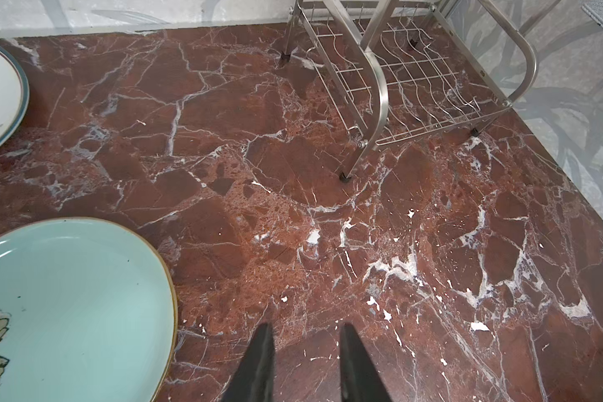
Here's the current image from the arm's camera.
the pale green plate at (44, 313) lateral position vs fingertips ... 0.232 m to the left
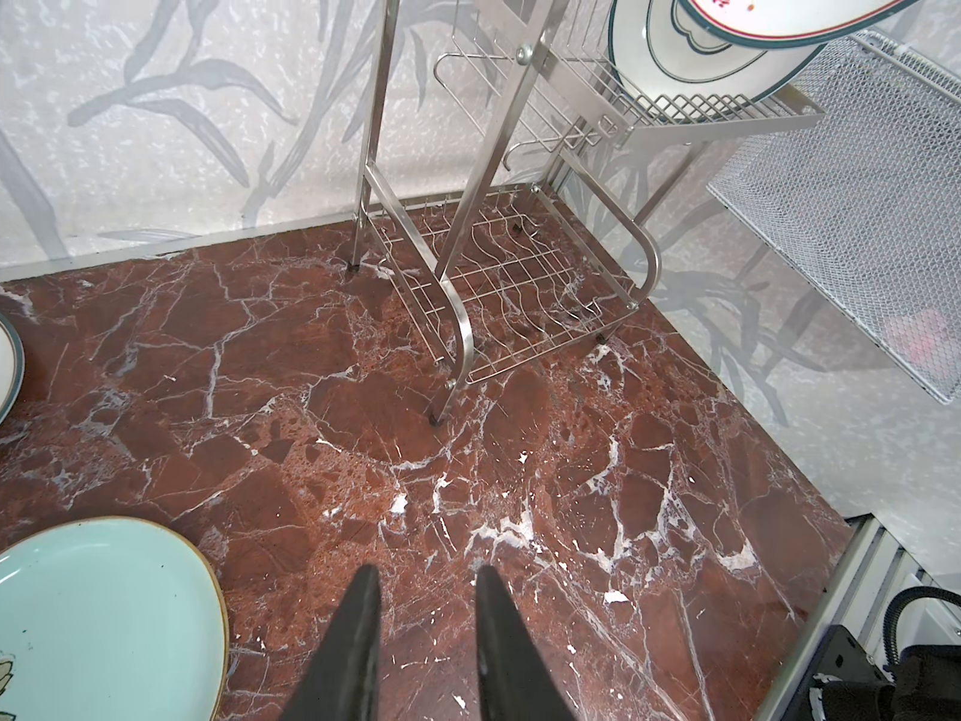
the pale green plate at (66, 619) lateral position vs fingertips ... 0.261 m to the left
